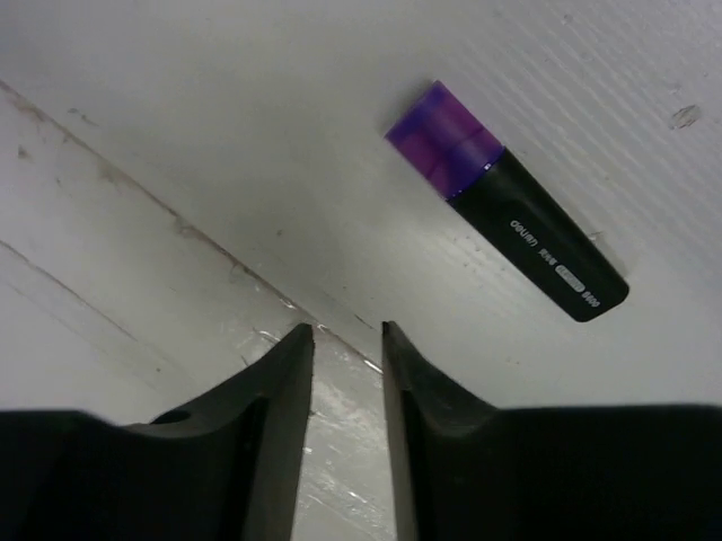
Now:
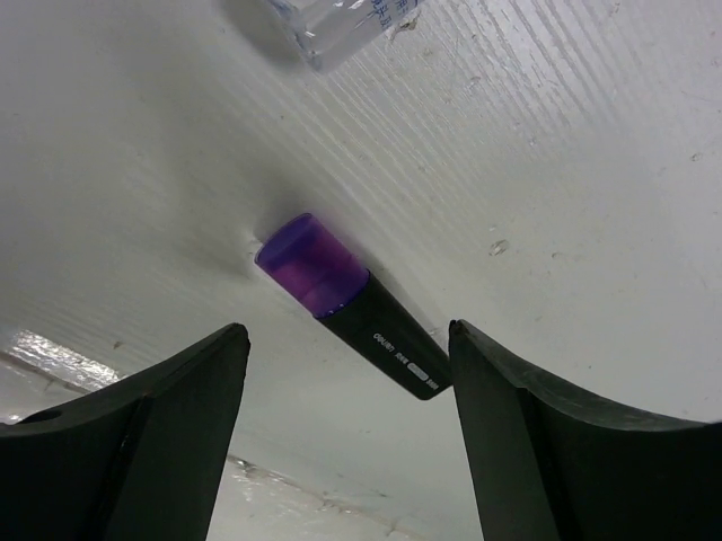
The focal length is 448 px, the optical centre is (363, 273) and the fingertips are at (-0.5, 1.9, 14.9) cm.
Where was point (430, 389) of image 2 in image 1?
[587, 305]
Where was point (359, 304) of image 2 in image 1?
[490, 183]
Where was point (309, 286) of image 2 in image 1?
[434, 160]
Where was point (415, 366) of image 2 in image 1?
[567, 271]
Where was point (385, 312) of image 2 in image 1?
[523, 196]
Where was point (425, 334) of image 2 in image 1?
[584, 237]
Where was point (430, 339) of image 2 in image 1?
[591, 245]
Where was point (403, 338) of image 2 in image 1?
[550, 233]
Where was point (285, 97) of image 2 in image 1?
out of view
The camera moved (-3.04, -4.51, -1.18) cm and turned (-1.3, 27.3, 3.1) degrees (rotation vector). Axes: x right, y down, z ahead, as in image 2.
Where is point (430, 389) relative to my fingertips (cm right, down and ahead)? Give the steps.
Same point in image 1: (587, 305)
Lens distortion: small
Corrected for the turn = (587, 305) rotated by (1.3, -27.3, -3.1) degrees = (358, 286)
Shift in y = 286 - 389 = -103 px
Pixels from centre = 286 - 273 = 13 px
Depth = (focal length · move down - pixels from centre · move ahead) / shift = (448 · (-4.51) - 13 · (-1.18)) / (-103) = (-2020.48 - (-15.34)) / (-103) = -2005.14 / (-103) = 19.5 cm
Right of the camera = (x - centre x) · depth / focal length = (430 - 363) · 19.5 / 448 = 2.9 cm
Down from the camera = (y - centre y) · depth / focal length = (389 - 273) · 19.5 / 448 = 5.0 cm
Offset = (right, down, depth) - fingertips = (2.9, 5.0, 19.5) - (-0.5, 1.9, 14.9) = (3.4, 3.1, 4.6) cm
Would the fingertips close on that exact spot? no
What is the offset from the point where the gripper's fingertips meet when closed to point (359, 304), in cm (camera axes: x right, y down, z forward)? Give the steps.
Same point in image 1: (490, 183)
Lens distortion: small
Corrected for the turn = (490, 183) rotated by (1.3, -27.3, -3.1) degrees = (267, 173)
Shift in y = 173 - 304 = -131 px
Pixels from centre = 173 - 273 = -100 px
Depth = (focal length · move down - pixels from centre · move ahead) / shift = (448 · (-4.51) - (-100) · (-1.18)) / (-131) = (-2020.48 - 118) / (-131) = -2138.48 / (-131) = 16.3 cm
Right of the camera = (x - centre x) · depth / focal length = (359 - 363) · 16.3 / 448 = -0.1 cm
Down from the camera = (y - centre y) · depth / focal length = (304 - 273) · 16.3 / 448 = 1.1 cm
Offset = (right, down, depth) - fingertips = (-0.1, 1.1, 16.3) - (-0.5, 1.9, 14.9) = (0.4, -0.8, 1.4) cm
Would the fingertips close on that exact spot? maybe
